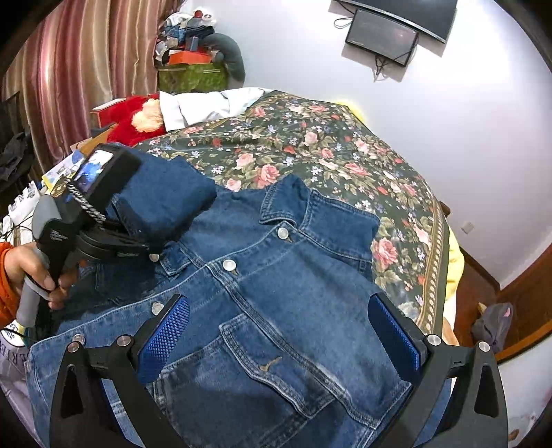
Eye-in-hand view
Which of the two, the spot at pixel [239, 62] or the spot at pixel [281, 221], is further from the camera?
spot at pixel [239, 62]

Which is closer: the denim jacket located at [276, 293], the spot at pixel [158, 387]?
spot at pixel [158, 387]

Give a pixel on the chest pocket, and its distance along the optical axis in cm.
[276, 362], 17.6 cm

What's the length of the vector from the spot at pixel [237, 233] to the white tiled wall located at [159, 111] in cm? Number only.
White tiled wall not found.

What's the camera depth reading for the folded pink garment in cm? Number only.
No folded pink garment visible.

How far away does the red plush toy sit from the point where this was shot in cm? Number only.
44.7

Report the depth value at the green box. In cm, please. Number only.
110.4

